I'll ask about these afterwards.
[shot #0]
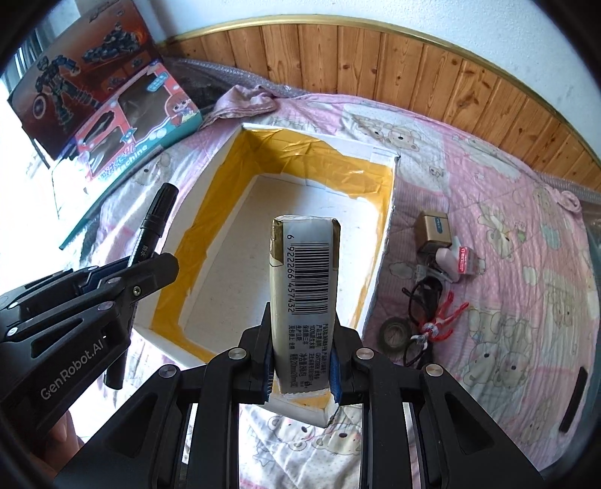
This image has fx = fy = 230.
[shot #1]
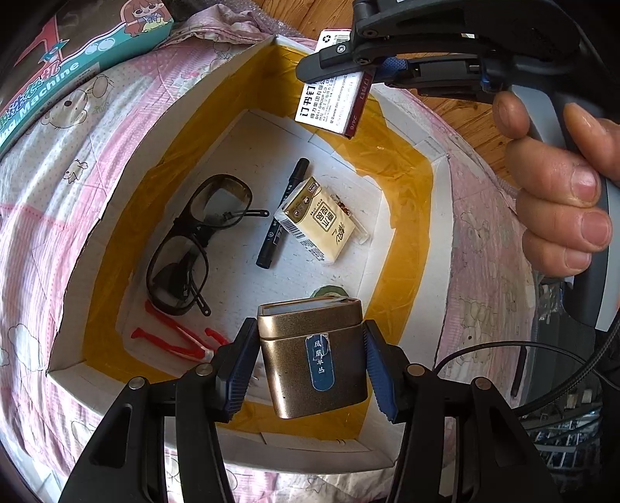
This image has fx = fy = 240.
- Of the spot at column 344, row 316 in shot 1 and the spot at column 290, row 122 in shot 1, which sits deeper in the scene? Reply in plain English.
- The spot at column 290, row 122 in shot 1 is more distant.
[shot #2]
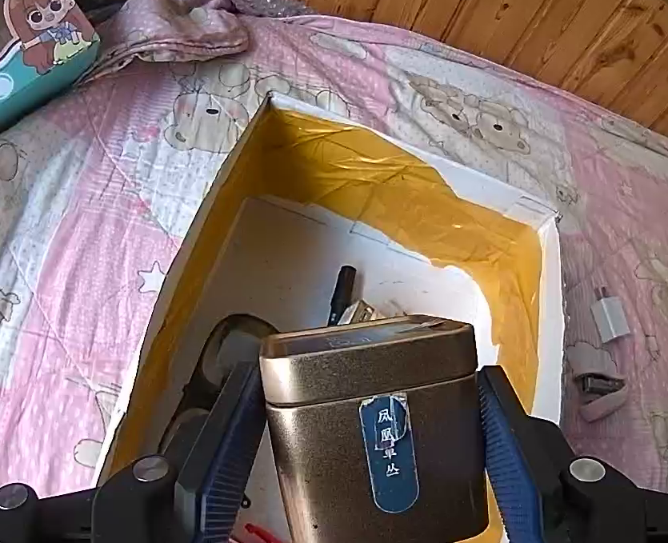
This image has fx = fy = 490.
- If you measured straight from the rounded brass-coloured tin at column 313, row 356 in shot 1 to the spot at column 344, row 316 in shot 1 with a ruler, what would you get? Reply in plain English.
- Roughly 2.2cm in a straight line.
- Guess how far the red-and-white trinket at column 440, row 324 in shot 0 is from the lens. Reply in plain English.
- I'd estimate 23.3cm.
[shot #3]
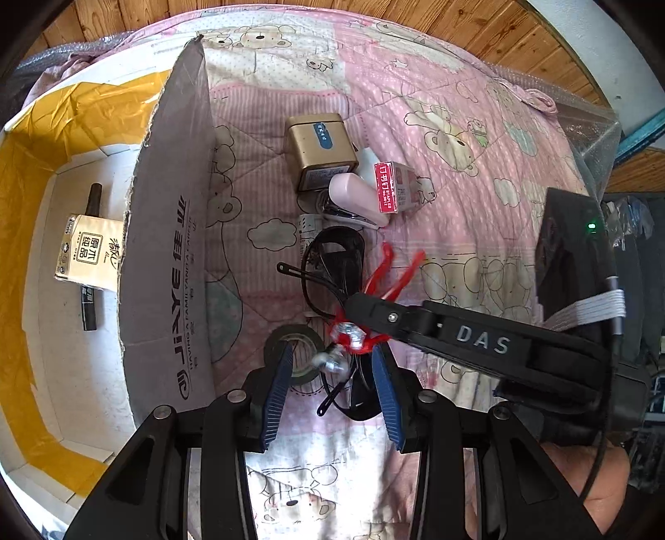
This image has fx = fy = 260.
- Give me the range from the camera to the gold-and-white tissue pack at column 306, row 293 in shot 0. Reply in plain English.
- Close to 8.0cm.
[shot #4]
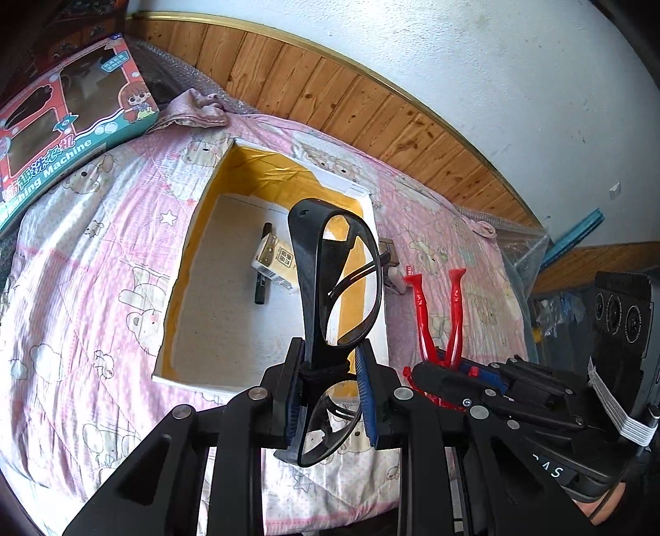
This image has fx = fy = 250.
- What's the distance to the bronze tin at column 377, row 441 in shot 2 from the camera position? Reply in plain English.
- That's 10.0cm.
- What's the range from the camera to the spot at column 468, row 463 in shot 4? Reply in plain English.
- Roughly 4.9cm.
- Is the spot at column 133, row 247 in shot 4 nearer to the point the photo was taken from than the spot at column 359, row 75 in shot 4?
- yep
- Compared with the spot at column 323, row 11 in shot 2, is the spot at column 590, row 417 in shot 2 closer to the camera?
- yep
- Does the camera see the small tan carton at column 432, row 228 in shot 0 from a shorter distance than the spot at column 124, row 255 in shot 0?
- yep
